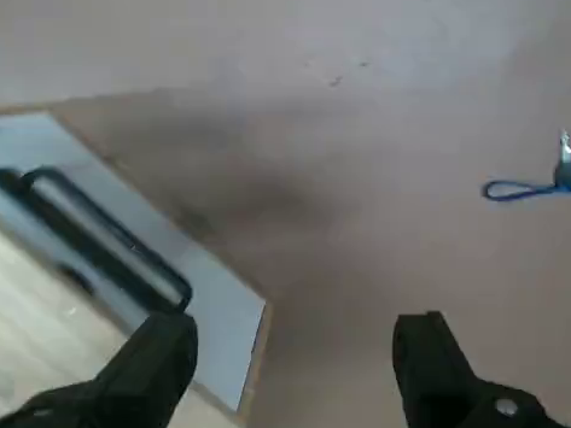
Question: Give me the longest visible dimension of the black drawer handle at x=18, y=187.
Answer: Approx. 16.7 centimeters

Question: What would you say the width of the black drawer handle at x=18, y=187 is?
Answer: Approx. 4.3 centimeters

